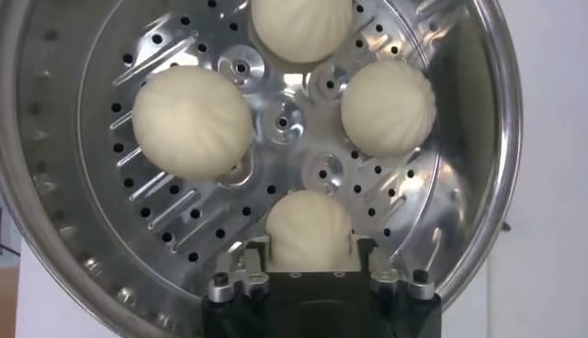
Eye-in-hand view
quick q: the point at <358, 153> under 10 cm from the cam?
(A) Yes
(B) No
B
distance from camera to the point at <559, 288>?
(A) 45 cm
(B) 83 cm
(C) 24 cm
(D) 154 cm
A
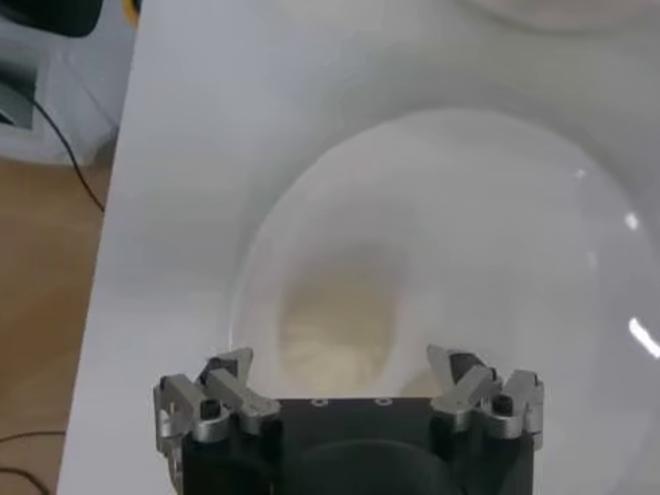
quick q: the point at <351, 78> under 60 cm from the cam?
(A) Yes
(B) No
A
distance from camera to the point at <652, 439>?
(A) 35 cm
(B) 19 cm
A
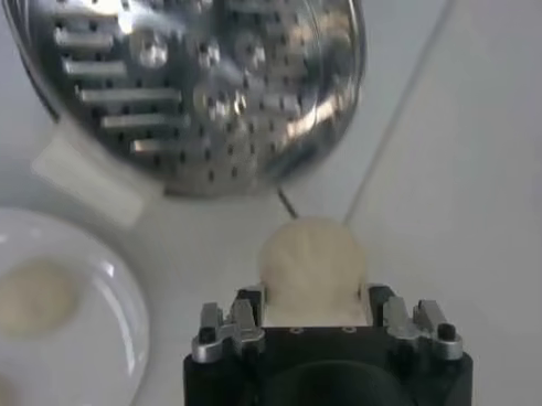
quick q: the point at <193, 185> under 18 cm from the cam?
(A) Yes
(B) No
B
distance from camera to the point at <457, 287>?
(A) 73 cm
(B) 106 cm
A
